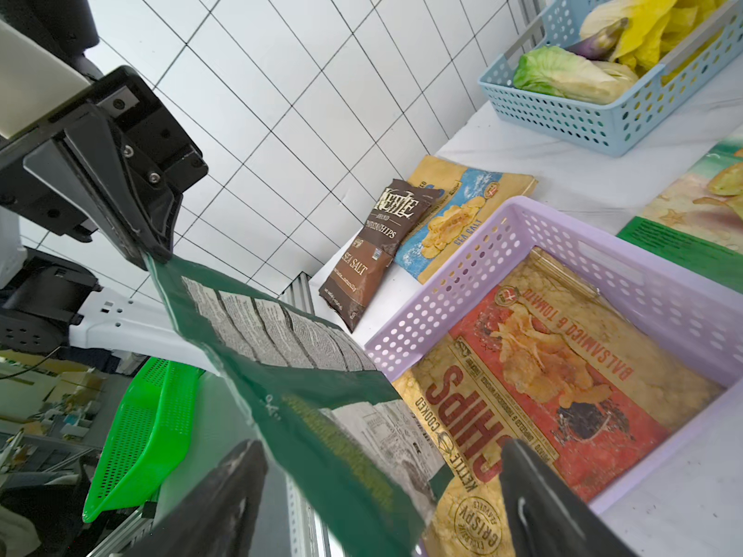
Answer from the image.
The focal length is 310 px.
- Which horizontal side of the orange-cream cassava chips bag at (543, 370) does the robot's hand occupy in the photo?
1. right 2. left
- 2
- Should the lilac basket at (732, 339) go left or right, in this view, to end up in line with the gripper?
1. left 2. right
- 1
